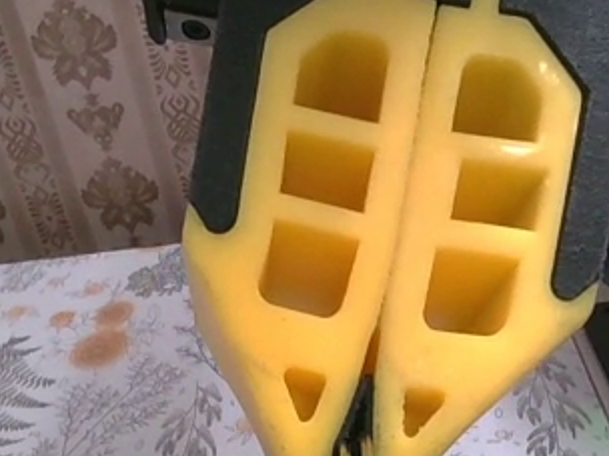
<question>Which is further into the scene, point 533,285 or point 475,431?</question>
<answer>point 475,431</answer>
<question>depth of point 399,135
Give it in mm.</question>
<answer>94</answer>
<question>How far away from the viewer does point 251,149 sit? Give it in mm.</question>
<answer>94</answer>
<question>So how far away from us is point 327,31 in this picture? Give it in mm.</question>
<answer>96</answer>
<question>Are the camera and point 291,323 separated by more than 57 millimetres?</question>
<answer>yep</answer>
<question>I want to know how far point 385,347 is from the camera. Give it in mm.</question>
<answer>92</answer>
